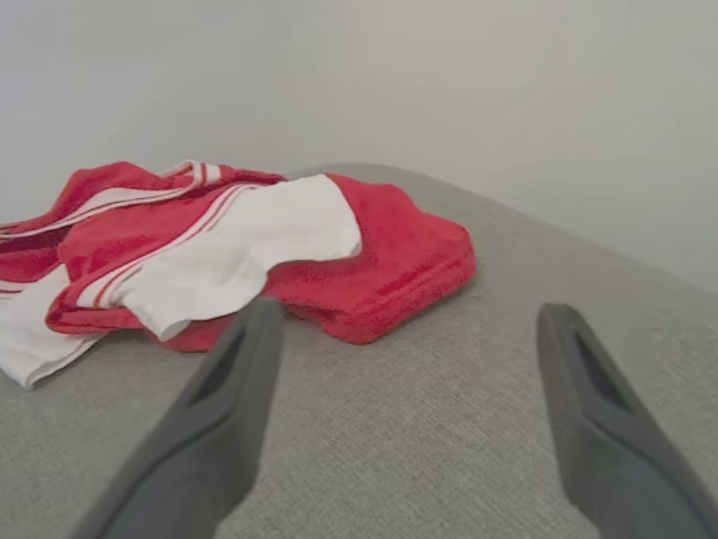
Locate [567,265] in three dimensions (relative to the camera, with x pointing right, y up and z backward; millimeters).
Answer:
(123, 2, -378)

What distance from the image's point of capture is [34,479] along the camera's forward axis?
0.943 feet

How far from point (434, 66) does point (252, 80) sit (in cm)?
35.9

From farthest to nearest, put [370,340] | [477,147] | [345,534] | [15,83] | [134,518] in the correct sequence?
1. [15,83]
2. [477,147]
3. [370,340]
4. [345,534]
5. [134,518]

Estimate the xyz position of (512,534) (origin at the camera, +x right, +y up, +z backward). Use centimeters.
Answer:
(5.4, -9.2, -23.1)

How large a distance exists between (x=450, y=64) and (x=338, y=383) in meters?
0.485

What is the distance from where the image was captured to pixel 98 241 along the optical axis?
0.382m

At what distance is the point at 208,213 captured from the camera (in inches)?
15.17

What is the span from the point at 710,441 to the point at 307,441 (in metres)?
0.163

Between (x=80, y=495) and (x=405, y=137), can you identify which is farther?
(x=405, y=137)

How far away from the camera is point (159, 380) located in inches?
12.84

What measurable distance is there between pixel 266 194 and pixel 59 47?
0.722 m

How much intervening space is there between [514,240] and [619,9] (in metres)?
0.254

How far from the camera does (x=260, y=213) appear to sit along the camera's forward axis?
34.6 cm

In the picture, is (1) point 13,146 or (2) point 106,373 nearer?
(2) point 106,373

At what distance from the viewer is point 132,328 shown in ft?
1.122

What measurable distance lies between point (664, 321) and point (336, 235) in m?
0.174

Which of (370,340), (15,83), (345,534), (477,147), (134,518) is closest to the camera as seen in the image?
(134,518)

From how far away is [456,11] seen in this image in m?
0.642

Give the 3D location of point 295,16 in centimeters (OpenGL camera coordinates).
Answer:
(-8.6, 34.0, -85.5)

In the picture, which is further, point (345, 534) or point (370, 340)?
point (370, 340)

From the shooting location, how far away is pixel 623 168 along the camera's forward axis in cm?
58.1

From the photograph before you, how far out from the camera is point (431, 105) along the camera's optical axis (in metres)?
0.745
